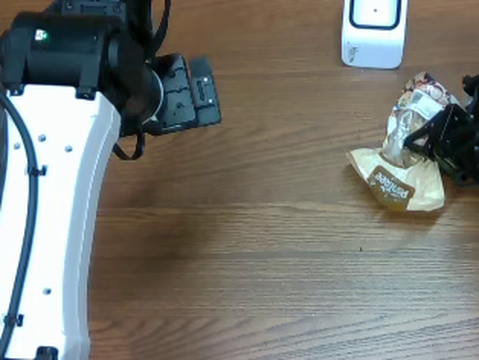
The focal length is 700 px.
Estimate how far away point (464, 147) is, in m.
0.861
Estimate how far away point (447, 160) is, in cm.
87.8
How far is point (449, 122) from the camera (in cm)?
86.3
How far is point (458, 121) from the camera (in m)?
0.873
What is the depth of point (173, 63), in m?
0.649
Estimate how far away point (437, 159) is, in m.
0.886
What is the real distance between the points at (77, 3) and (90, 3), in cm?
1.1
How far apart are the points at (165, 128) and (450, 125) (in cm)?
37.4
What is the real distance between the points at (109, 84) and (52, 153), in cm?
6.3
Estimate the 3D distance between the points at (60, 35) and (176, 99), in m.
0.187
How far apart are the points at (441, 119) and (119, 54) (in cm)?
51.0
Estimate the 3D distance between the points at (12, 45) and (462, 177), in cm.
59.9
